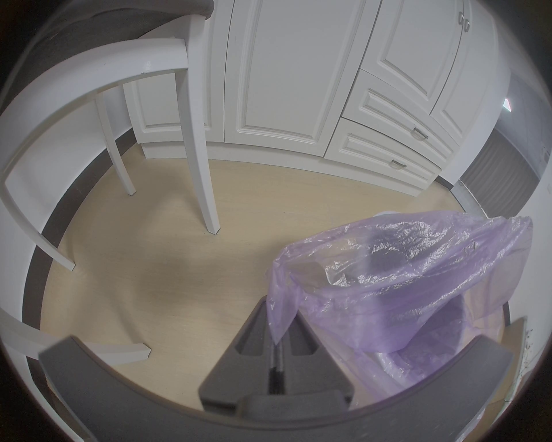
[INFO] more remote of point x=346, y=203 and point x=168, y=285: Point x=346, y=203
[INFO] closest to lens, point x=160, y=251 or point x=307, y=162: Point x=160, y=251
[INFO] point x=166, y=227 vs point x=284, y=165 farther: Point x=284, y=165
[INFO] point x=284, y=165–point x=166, y=227 distance: 50.4cm
[INFO] point x=311, y=164 distance from lens: 61.6cm
